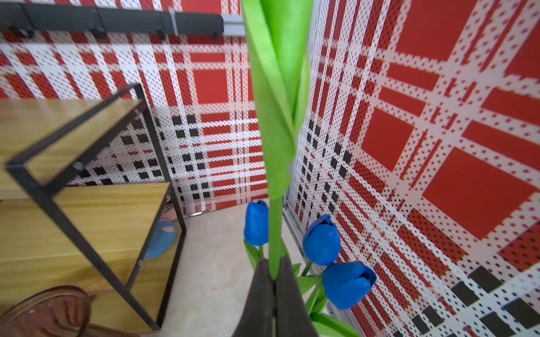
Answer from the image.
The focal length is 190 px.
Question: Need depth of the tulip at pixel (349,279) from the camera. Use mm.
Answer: approx. 154 millimeters

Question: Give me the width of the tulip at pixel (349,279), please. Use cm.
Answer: approx. 4.2 centimeters

